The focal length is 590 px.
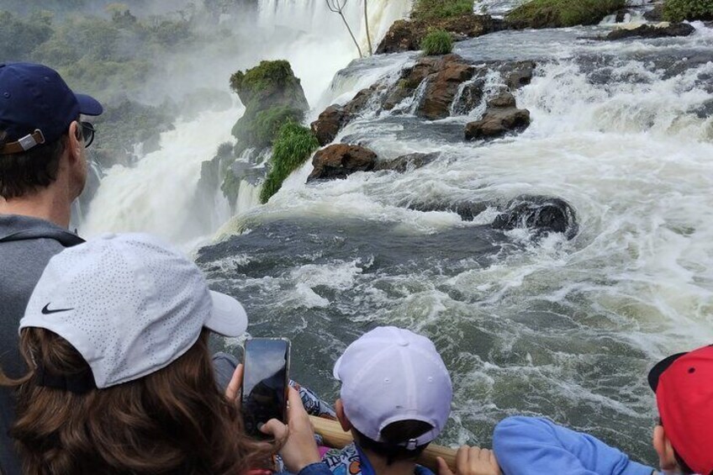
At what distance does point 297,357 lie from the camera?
5.18 metres

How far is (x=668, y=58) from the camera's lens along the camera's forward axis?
35.3ft

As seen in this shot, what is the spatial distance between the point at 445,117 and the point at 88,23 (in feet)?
134

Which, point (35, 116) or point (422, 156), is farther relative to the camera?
point (422, 156)

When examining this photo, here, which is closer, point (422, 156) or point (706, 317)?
point (706, 317)

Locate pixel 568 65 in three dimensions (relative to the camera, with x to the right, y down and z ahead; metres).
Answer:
(4.10, -3.33, 11.48)

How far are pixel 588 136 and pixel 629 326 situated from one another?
17.5 feet

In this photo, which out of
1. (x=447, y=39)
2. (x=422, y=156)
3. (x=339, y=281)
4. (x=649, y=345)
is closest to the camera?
(x=649, y=345)

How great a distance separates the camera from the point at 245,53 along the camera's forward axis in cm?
3719

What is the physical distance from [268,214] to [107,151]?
17.6 metres

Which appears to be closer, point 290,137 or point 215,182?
point 290,137

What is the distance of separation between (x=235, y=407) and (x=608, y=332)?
4436 millimetres

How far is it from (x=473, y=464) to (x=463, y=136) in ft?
30.7

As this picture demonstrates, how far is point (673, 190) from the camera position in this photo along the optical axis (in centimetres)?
730

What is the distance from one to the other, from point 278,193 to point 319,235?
3.03 m

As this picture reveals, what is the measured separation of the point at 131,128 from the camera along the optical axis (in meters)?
26.8

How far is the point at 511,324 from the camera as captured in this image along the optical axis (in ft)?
17.0

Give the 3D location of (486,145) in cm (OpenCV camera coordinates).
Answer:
(216, -152, 987)

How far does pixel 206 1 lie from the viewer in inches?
1786

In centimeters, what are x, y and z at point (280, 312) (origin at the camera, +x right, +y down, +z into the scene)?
(-76, 75, 593)

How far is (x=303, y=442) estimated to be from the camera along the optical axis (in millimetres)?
1455

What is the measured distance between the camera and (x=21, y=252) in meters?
1.42

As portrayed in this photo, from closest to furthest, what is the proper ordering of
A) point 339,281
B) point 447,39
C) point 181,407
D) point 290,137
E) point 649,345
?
point 181,407 → point 649,345 → point 339,281 → point 290,137 → point 447,39
